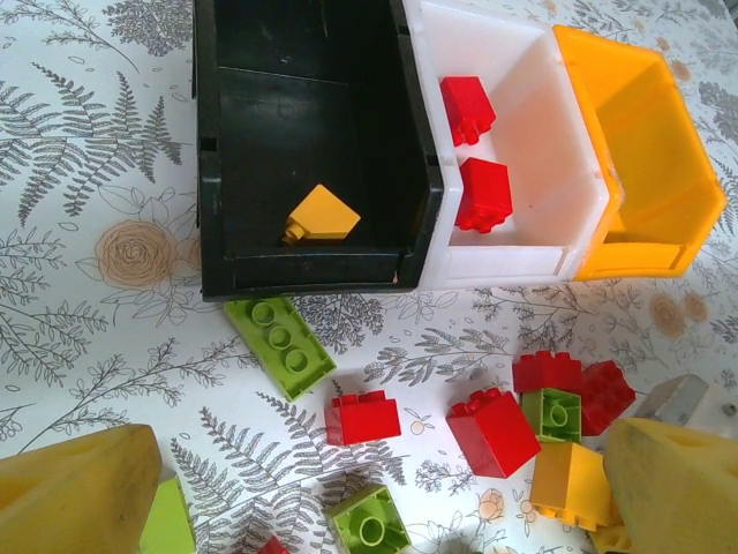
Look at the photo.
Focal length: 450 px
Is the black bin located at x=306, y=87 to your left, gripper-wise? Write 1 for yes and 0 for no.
1
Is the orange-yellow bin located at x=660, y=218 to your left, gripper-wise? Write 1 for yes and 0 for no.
0
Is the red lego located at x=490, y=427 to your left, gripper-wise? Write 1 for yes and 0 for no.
0
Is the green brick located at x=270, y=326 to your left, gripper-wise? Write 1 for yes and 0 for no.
1
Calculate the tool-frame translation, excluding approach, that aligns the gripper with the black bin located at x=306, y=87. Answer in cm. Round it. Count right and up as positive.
[-5, 5]
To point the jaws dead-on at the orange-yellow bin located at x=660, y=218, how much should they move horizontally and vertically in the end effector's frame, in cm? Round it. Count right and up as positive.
[23, -4]
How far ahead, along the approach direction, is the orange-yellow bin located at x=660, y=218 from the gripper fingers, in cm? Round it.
28
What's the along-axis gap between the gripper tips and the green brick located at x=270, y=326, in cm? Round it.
14
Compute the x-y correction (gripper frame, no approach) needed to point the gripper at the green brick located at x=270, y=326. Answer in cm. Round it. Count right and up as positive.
[-6, -6]
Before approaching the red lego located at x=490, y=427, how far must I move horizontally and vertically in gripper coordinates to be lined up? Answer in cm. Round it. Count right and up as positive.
[6, -11]
